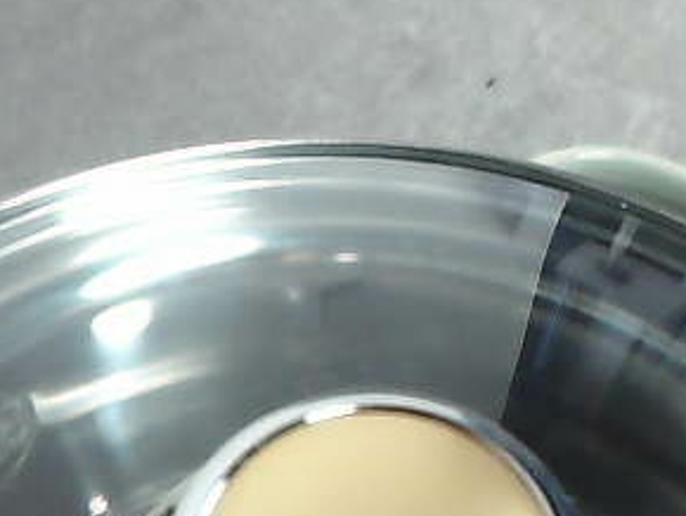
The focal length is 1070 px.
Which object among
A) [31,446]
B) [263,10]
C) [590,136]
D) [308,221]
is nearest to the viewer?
[31,446]

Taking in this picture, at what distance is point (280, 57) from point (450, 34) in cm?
7.6

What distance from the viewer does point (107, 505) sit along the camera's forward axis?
18.7cm

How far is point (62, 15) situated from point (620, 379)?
13.95 inches

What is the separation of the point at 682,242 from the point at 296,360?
0.075m

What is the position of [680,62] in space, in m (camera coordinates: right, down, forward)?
(0.146, -0.084, 0.467)

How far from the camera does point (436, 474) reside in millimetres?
108

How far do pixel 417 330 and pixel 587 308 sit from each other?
32mm

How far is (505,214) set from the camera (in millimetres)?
211

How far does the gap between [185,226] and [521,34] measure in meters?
0.303

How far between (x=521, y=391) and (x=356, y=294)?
37 mm

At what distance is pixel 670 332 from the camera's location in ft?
0.632

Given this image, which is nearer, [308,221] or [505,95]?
[308,221]

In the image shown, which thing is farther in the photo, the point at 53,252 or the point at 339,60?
the point at 339,60

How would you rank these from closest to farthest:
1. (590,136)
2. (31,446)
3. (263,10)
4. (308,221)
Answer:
1. (31,446)
2. (308,221)
3. (590,136)
4. (263,10)

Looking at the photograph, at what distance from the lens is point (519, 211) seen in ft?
0.692

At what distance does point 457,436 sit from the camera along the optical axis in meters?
0.111

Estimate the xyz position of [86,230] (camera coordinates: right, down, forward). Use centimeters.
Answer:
(-4.9, -0.5, 20.8)

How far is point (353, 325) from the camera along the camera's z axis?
20.5 cm

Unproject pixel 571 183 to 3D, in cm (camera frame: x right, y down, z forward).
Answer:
(4.5, -1.5, 21.2)

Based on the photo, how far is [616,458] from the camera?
0.630ft

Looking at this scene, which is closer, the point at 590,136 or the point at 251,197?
the point at 251,197

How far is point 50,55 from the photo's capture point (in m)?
0.460
